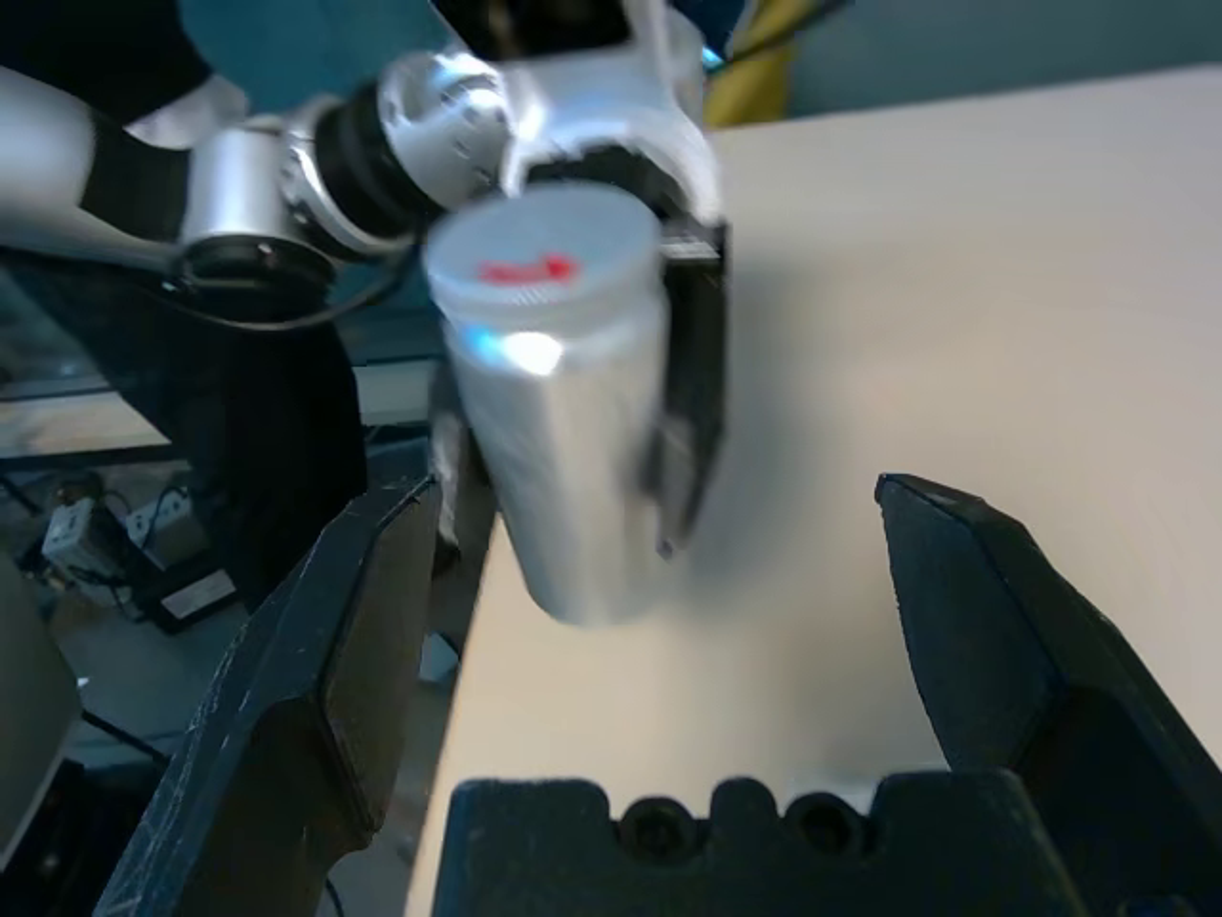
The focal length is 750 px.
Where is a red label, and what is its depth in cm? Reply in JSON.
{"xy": [558, 268], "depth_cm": 15.7}
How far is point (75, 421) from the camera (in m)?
1.47
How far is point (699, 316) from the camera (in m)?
0.20
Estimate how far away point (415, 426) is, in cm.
146.0
